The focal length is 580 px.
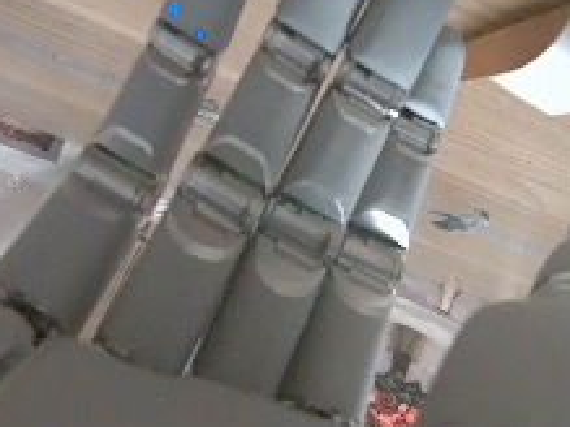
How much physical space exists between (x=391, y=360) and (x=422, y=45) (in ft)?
1.85

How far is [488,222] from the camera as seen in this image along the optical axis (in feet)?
1.12

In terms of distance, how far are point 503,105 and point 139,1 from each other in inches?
5.33

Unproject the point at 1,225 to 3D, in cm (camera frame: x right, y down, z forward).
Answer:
(-27.9, 1.2, 57.4)

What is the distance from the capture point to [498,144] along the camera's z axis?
23.3 centimetres

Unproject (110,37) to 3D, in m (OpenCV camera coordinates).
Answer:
(-0.078, -0.072, 0.264)

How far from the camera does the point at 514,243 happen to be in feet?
1.22

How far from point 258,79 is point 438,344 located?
583 mm

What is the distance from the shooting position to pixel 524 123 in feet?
0.68

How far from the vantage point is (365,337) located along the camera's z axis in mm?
108

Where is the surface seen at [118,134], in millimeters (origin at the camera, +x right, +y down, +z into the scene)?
(-31, -13, 107)

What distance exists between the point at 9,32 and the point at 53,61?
1.10 inches

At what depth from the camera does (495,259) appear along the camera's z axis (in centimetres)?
43.8

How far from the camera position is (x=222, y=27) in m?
0.12

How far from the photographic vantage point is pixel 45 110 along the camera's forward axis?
1.522ft

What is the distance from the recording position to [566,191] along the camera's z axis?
259 mm

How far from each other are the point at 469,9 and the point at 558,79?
0.04 m
